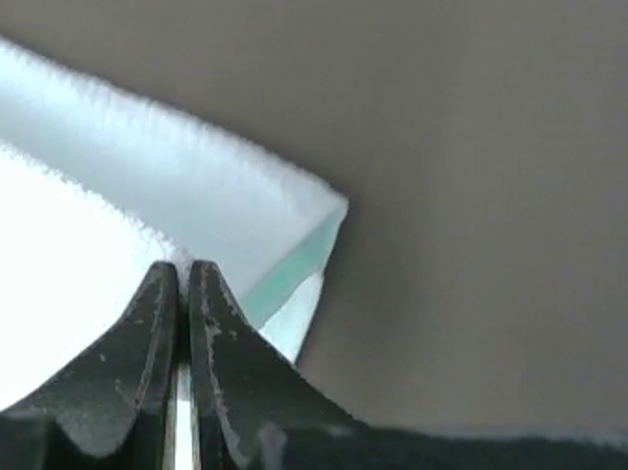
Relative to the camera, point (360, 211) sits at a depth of 0.226 meters.
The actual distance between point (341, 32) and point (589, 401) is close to 0.128 meters.
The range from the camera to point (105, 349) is 0.096 meters.
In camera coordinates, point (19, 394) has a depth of 0.229 meters.
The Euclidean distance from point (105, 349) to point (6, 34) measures 0.209 meters.
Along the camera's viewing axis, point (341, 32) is 0.235 meters out.
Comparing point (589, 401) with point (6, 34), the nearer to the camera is point (589, 401).
